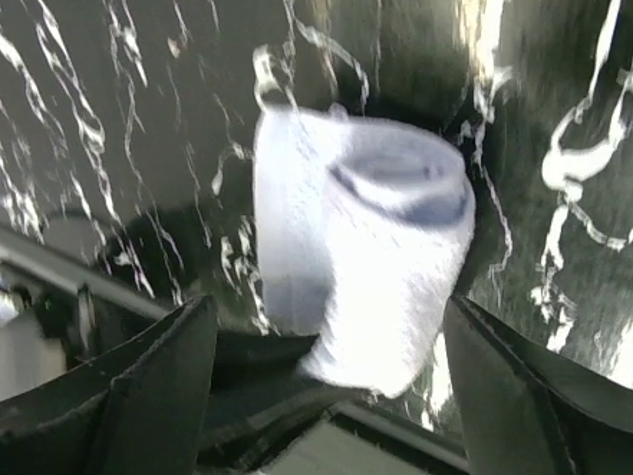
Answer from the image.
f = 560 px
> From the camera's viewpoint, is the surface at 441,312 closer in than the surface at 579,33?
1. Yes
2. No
2. No
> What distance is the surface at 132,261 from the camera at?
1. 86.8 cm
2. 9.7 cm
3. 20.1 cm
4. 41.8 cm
4. 41.8 cm
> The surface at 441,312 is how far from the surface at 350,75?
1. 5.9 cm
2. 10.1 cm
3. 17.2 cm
2. 10.1 cm
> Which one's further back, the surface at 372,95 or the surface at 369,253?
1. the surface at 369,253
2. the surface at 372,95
2. the surface at 372,95
